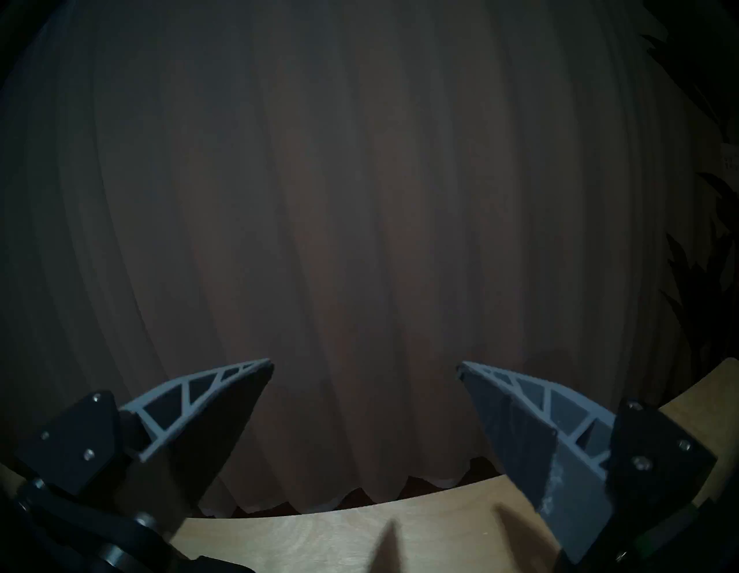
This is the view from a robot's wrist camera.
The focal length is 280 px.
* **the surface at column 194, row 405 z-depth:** 7 cm
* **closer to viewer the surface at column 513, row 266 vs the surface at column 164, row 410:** the surface at column 164, row 410
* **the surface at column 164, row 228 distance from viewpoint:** 66 cm
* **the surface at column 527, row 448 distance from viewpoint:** 7 cm
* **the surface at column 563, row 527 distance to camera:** 5 cm
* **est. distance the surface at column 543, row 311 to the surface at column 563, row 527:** 84 cm
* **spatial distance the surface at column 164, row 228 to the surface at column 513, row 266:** 90 cm
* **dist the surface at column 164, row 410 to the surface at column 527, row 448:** 10 cm
